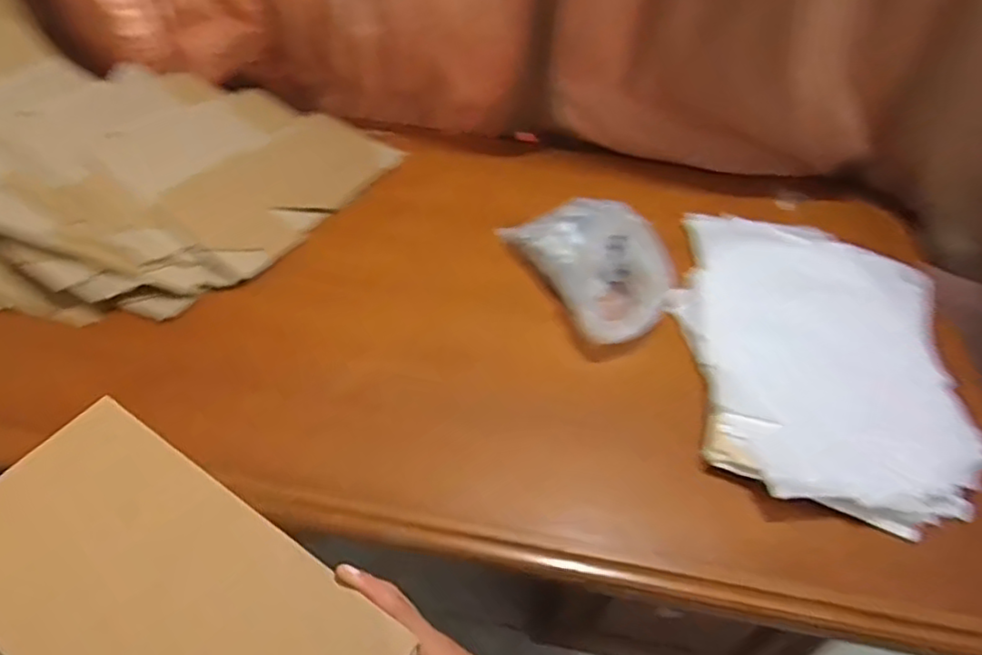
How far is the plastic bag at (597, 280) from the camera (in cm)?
92.4
